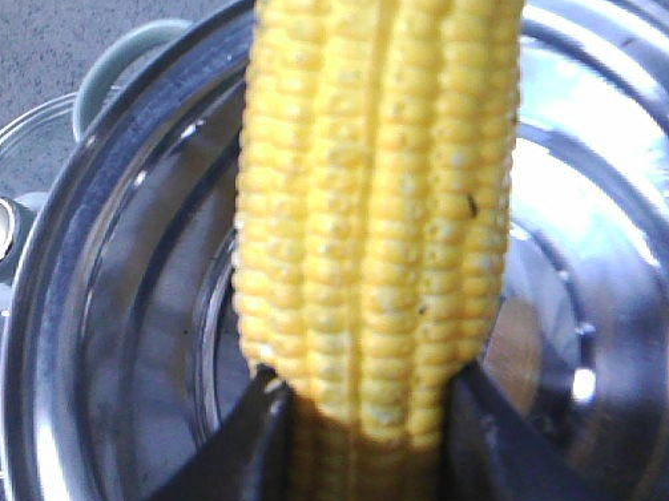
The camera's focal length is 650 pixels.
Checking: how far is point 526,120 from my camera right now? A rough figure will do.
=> Roughly 9 inches
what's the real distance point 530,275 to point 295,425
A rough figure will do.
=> Roughly 7 inches
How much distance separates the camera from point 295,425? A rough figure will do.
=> Roughly 4 inches
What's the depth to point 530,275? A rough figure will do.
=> Roughly 10 inches
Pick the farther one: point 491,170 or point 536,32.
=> Point 536,32
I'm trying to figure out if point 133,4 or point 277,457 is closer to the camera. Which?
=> Point 277,457
